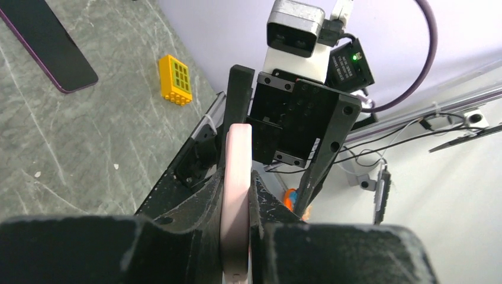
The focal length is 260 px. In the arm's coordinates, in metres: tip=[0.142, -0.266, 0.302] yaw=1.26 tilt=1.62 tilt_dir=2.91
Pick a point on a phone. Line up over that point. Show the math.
Phone: pixel (30, 19)
Going straight down, the gripper lands at: (7, 263)
Offset right in the image: about -0.152 m, ignoring height (the point only appears right of the landing spot because of the viewpoint)
Offset up in the image: about 0.277 m
Image right, in the arm's axes = (cos(yaw), sin(yaw)) = (cos(1.26), sin(1.26)) = (0.306, 0.952)
Image up, in the arm's axes = (-sin(yaw), cos(yaw)) = (-0.952, 0.306)
Move = offset right * image right + offset up * image up = -0.152 * (0.306, 0.952) + 0.277 * (-0.952, 0.306) = (-0.310, -0.060) m
New position = tip + move = (0.142, -0.266) + (-0.310, -0.060) = (-0.168, -0.326) m
Length of the move = sqrt((-0.310)^2 + (-0.060)^2) = 0.316 m
Already lined up (within 0.02 m)? 0.316 >= 0.02, so no
